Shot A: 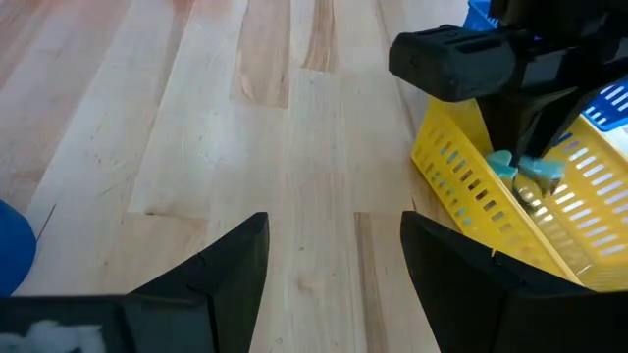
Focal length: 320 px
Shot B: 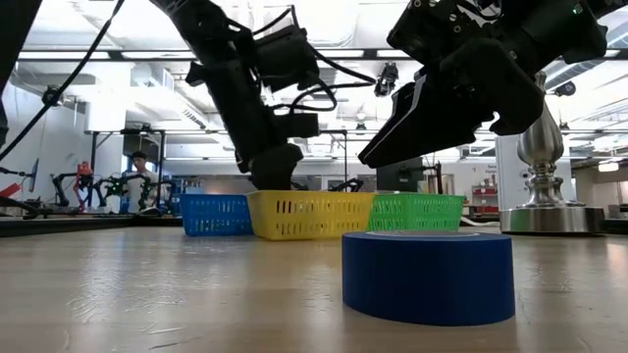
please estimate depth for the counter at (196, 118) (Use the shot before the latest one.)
21.5 centimeters.
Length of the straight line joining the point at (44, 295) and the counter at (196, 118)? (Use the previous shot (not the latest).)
12.5 centimeters.
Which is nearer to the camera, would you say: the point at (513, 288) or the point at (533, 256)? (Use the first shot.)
The point at (513, 288).
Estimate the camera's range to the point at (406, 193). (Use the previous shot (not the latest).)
22.1 centimeters.
